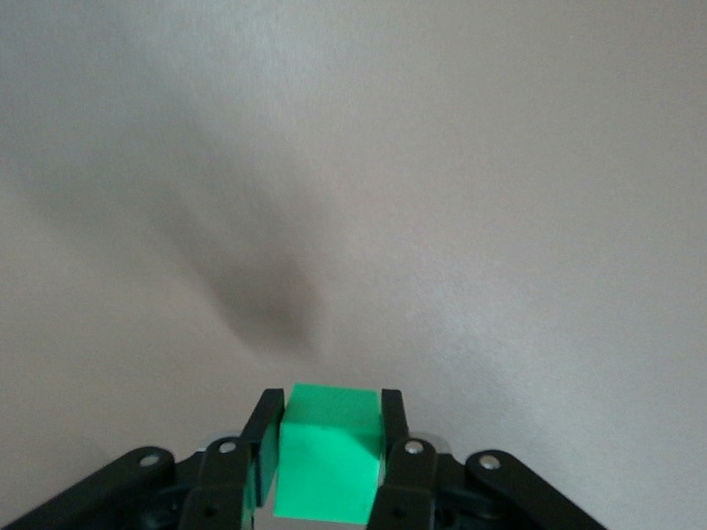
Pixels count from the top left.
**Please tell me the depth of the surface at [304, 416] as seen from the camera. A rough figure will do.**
around 15cm

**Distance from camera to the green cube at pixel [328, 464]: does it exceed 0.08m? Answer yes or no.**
yes

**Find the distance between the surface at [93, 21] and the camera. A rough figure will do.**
around 21cm

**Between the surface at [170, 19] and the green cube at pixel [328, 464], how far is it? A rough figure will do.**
around 22cm

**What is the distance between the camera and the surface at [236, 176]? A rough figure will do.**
around 22cm

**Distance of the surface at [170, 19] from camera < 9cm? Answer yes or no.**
no

